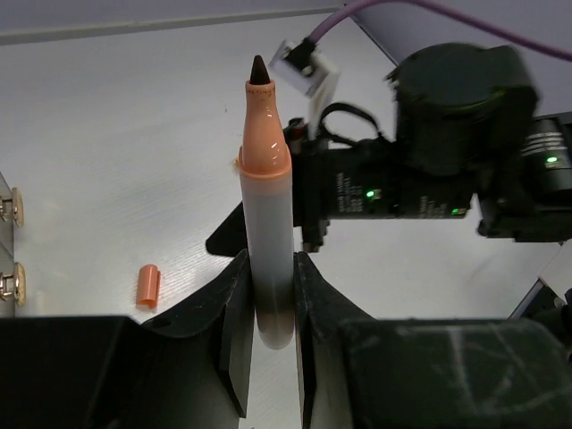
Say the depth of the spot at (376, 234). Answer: It's 525 millimeters away.
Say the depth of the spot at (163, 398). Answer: It's 38 millimeters away.
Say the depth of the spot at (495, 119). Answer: It's 188 millimeters away.
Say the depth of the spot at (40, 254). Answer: It's 356 millimeters away.
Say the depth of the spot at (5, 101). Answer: It's 423 millimeters away.
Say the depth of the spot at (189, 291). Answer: It's 390 millimeters away.
